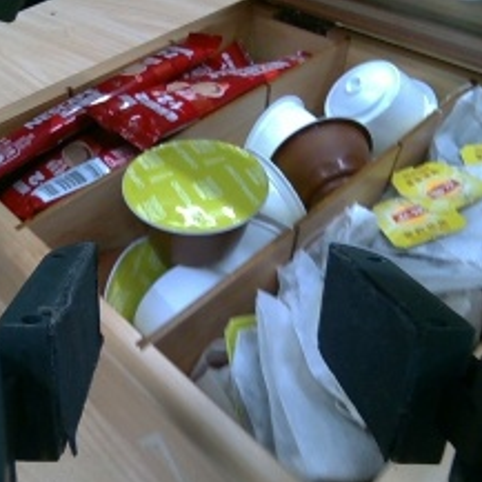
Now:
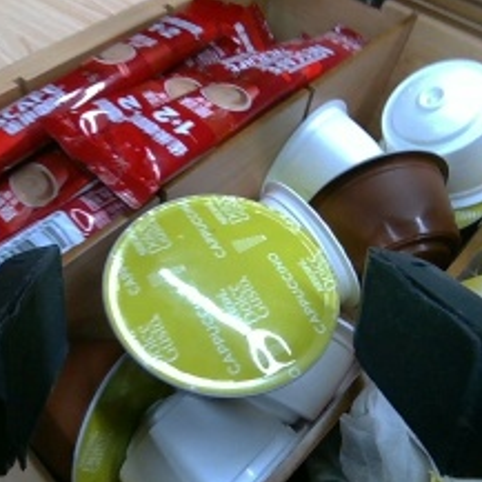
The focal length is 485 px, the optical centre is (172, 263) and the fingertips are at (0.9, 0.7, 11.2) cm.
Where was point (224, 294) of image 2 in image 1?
[195, 185]
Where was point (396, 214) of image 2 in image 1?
[324, 158]
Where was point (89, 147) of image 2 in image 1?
[115, 119]
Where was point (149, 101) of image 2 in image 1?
[155, 94]
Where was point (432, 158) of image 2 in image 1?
[352, 123]
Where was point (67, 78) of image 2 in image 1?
[101, 85]
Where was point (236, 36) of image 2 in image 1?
[223, 61]
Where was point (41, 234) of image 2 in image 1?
[84, 169]
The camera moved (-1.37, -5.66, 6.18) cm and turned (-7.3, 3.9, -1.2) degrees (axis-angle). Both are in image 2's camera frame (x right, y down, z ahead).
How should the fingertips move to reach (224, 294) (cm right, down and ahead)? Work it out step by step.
Match in image 1: (195, 185)
Lens distortion: small
With the camera's turn undone = (195, 185) rotated by (7.3, -3.9, 1.2) degrees = (164, 120)
Disparity in y = 120 - 294 = -174 px
Pixels from centre = 120 - 263 = -143 px
Depth = (focal length * move down - pixels from centre * move ahead) / disparity = (485 * (-5.66) - (-143) * 6.18) / (-174) = (-2745.1 - (-883.74)) / (-174) = -1861.36 / (-174) = 10.7 cm
Right of the camera = (x - centre x) * depth / focal length = (224 - 172) * 10.7 / 485 = 1.1 cm
Down from the camera = (y - centre y) * depth / focal length = (294 - 263) * 10.7 / 485 = 0.7 cm
Offset = (right, down, depth) - fingertips = (1.1, 0.7, 10.7) - (0.9, 0.7, 11.2) = (0.2, 0.0, -0.5) cm
Between the fingers? yes
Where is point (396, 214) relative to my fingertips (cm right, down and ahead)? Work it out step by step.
Match in image 1: (324, 158)
Lens distortion: small
With the camera's turn undone = (324, 158) rotated by (7.3, -3.9, 1.2) degrees = (296, 97)
Disparity in y = 97 - 214 = -117 px
Pixels from centre = 97 - 263 = -166 px
Depth = (focal length * move down - pixels from centre * move ahead) / disparity = (485 * (-5.66) - (-166) * 6.18) / (-117) = (-2745.1 - (-1025.88)) / (-117) = -1719.22 / (-117) = 14.7 cm
Right of the camera = (x - centre x) * depth / focal length = (396 - 172) * 14.7 / 485 = 6.8 cm
Down from the camera = (y - centre y) * depth / focal length = (214 - 263) * 14.7 / 485 = -1.5 cm
Offset = (right, down, depth) - fingertips = (6.8, -1.5, 14.7) - (0.9, 0.7, 11.2) = (5.9, -2.2, 3.5) cm
Between the fingers? no
